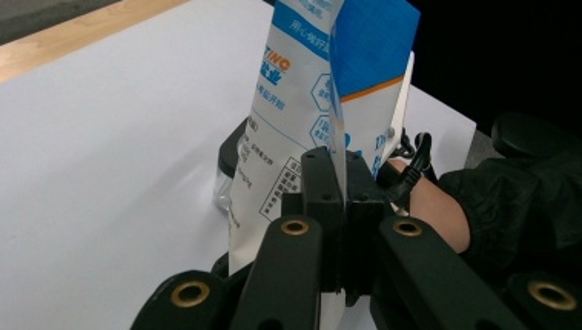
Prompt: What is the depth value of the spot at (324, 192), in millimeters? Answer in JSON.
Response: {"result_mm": 86}

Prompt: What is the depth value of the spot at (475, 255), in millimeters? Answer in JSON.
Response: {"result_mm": 271}

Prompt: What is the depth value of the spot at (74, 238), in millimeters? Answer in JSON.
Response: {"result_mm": 288}

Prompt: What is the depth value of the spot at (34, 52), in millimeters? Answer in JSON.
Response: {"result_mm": 427}

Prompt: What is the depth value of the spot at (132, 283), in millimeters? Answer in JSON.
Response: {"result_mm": 278}

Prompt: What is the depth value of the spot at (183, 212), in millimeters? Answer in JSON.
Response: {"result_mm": 328}

